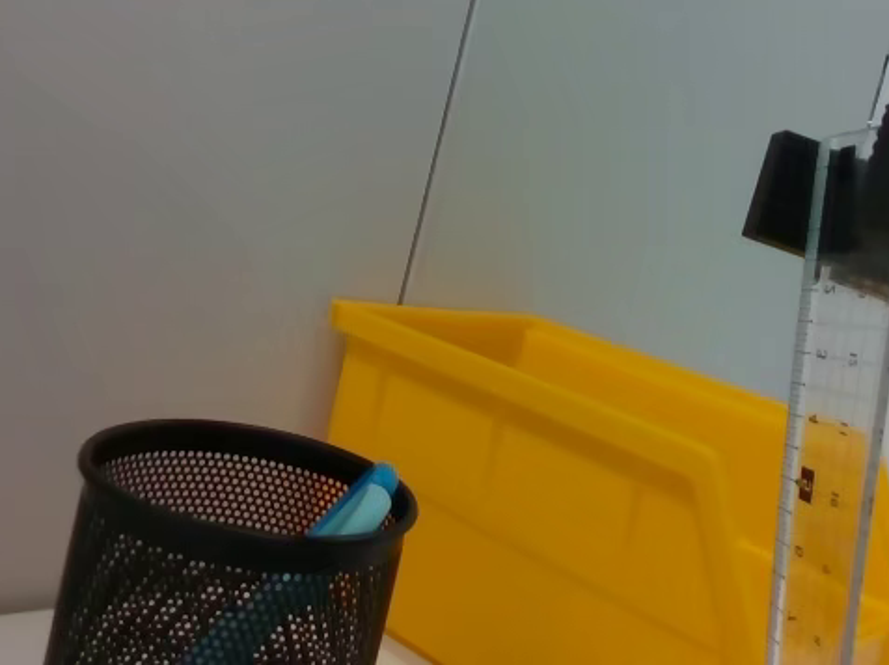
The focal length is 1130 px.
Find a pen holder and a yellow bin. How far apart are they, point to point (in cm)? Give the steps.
Pen holder: at (196, 567), depth ~ 24.6 cm
Yellow bin: at (593, 479), depth ~ 38.9 cm
Difference across the image ~ 10.1 cm
Depth difference = 38.9 - 24.6 = 14.3 cm
Straight-line distance = sqrt(difference across the image**2 + depth difference**2) = sqrt(10.1**2 + 14.3**2) = 17.5 cm
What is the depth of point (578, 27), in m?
0.552
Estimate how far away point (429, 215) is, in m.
0.509
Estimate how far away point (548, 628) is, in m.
0.400
